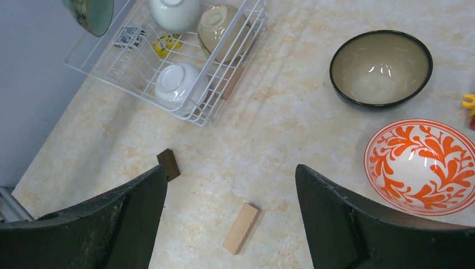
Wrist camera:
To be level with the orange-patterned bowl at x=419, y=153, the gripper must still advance 10.4 cm.
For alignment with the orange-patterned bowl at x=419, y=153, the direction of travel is right.
